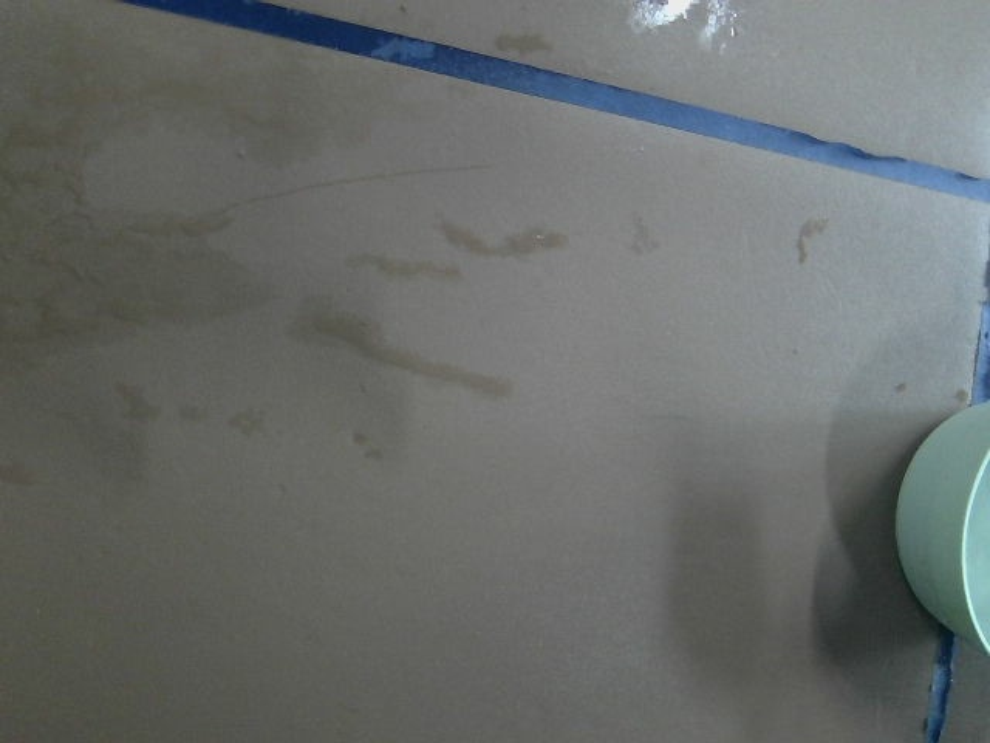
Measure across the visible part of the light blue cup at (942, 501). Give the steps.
Actual span ~ 7.8 cm
Endpoints: (942, 423), (942, 623)
Span in pixels = 623 - 423 = 200 px
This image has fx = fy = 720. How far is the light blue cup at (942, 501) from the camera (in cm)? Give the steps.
Distance from the camera = focal length * actual span / span in pixels = 720 * 7.8 / 200 = 28.1 cm
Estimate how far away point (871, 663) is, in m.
0.296
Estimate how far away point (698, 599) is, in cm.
27.7
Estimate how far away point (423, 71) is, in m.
0.248
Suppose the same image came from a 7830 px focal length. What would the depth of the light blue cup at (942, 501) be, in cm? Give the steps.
Distance from the camera = focal length * actual span / span in pixels = 7830 * 7.8 / 200 = 305.4 cm
